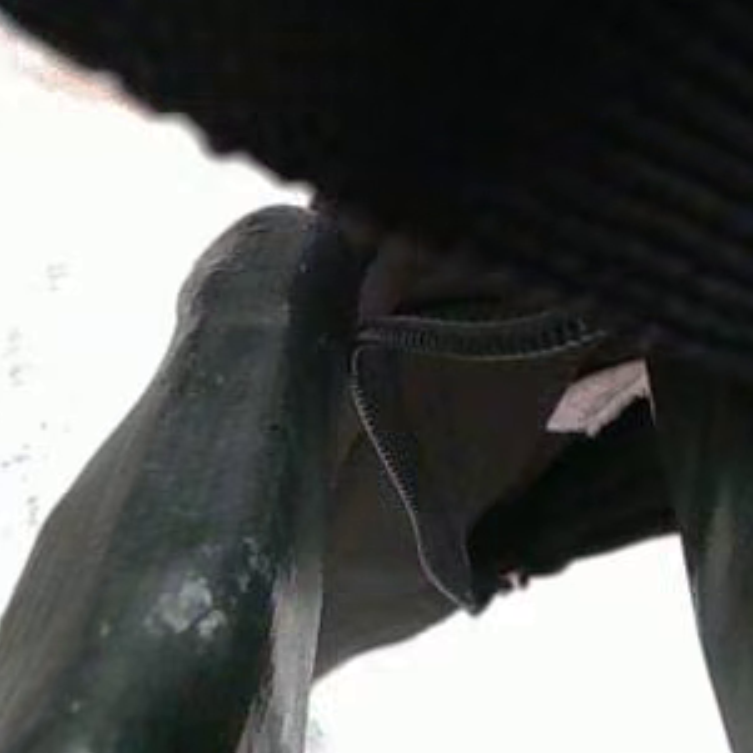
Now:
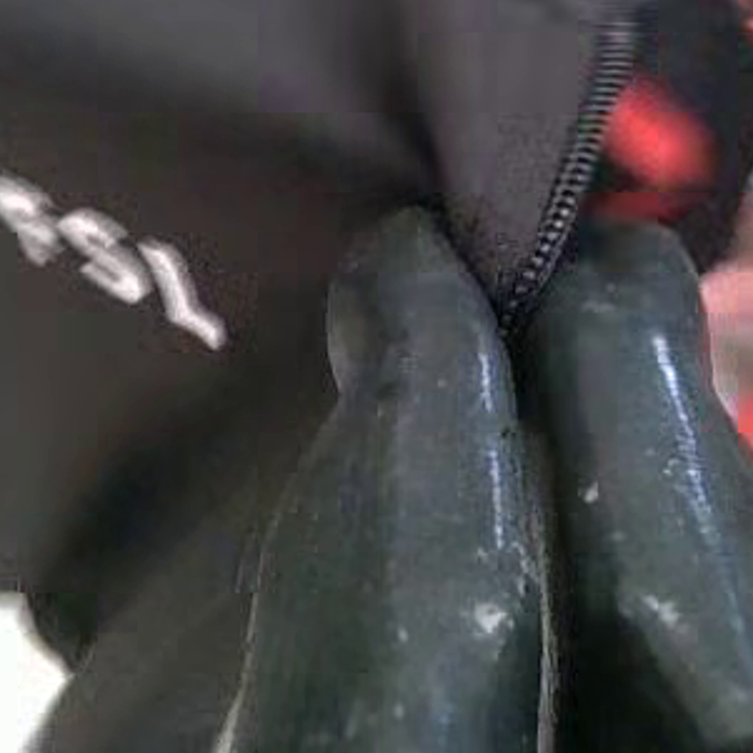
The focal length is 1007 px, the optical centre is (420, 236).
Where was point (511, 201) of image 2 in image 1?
moved
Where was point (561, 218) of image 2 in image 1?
moved
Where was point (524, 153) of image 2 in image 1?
moved
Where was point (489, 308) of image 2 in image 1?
on the gripper
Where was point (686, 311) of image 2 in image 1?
on the gripper
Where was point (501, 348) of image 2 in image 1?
on the gripper
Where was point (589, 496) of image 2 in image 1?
on the gripper
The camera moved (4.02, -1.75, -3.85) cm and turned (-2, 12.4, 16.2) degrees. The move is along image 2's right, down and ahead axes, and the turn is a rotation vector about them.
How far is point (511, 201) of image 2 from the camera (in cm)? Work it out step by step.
Same point in image 1: it moved, so can't triangulate
Estimated depth ≈ 8.4 cm
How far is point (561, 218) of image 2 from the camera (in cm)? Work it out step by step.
Same point in image 1: it moved, so can't triangulate
Estimated depth ≈ 8.2 cm
